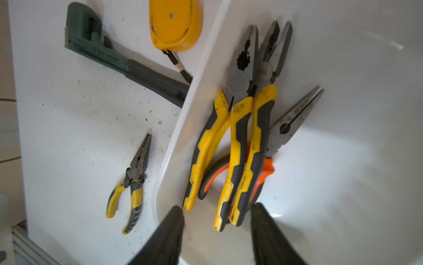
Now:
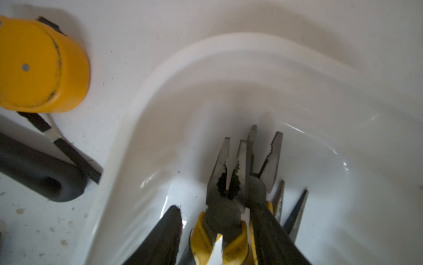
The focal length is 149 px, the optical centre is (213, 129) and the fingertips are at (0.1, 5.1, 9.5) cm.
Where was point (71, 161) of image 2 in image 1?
[188, 83]
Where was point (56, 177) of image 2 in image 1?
[184, 92]
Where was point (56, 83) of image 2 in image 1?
[189, 22]
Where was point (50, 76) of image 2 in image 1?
[185, 18]
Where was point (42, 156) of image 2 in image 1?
[175, 79]
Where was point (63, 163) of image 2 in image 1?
[187, 84]
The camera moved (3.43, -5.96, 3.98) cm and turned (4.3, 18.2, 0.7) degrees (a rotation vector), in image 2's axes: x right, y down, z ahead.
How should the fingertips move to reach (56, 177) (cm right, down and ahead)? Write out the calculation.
Same point in image 1: (184, 92)
Lens distortion: small, but non-square pixels can throw off triangulation
Estimated depth ≈ 11.1 cm
Right of the camera ≈ -11.8 cm
Down from the camera ≈ 3.3 cm
From the fingertips = (right, down, depth) − fingertips = (-11.8, 3.3, 11.1) − (0.1, 5.1, 9.5) = (-11.9, -1.8, 1.6) cm
Between the fingers? no
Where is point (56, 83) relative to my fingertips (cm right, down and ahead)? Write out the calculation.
Same point in image 1: (189, 22)
Lens distortion: small
With the camera's turn undone = (189, 22) rotated by (-4.3, -18.2, -0.7) degrees = (137, 28)
Parallax in x = 137 − 56 = 81 px
Pixels from centre = 137 − 213 = -76 px
Depth = (focal length × move right − pixels from centre × move ahead) ÷ parallax = (149 × 3.43 − (-76) × 3.98) ÷ 81 = (511.07 − (-302.48)) ÷ 81 = 813.55 ÷ 81 = 10.0 cm
Right of the camera ≈ -10.6 cm
Down from the camera ≈ -2.9 cm
From the fingertips = (right, down, depth) − fingertips = (-10.6, -2.9, 10.0) − (0.1, 5.1, 9.5) = (-10.7, -8.0, 0.5) cm
Between the fingers? no
